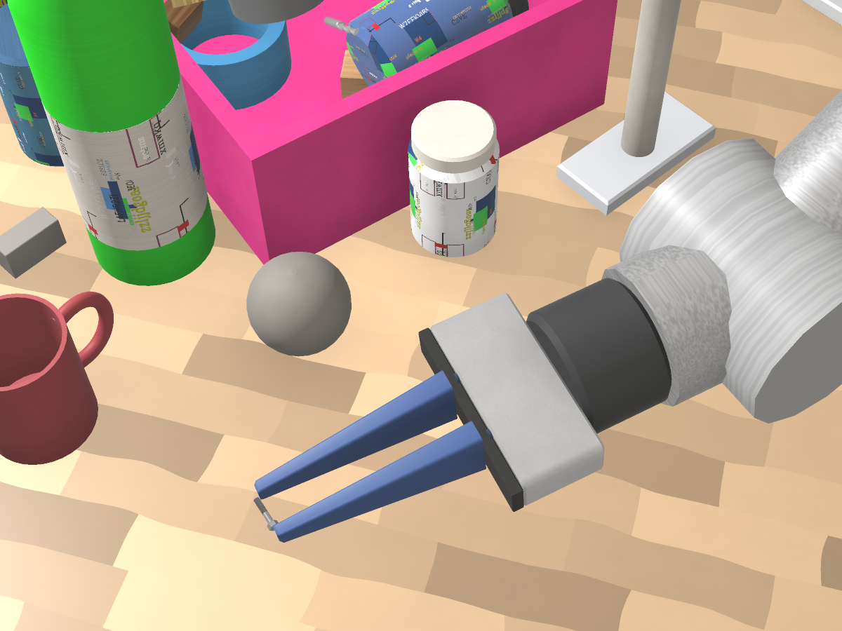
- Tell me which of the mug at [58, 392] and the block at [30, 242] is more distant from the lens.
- The block.
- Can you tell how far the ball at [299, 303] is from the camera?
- About 84.1 cm.
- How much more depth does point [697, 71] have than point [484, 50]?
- About 15.2 cm.
